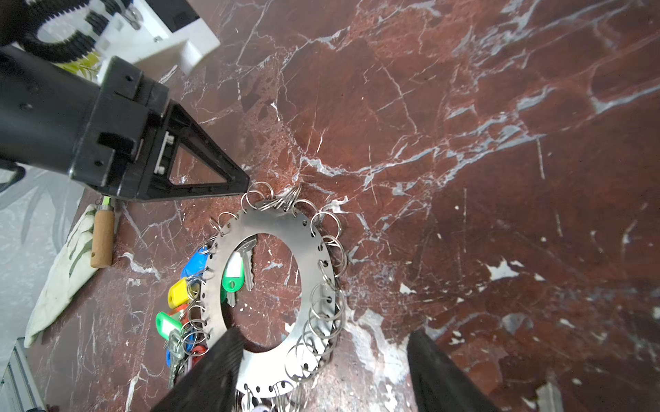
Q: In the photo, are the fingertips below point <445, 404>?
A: no
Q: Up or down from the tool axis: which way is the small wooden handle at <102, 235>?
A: down
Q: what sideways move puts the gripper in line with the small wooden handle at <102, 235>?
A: 13 inches left
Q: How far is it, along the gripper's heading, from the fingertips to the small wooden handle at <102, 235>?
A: 9 inches
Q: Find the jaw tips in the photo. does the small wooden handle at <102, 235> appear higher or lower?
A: higher
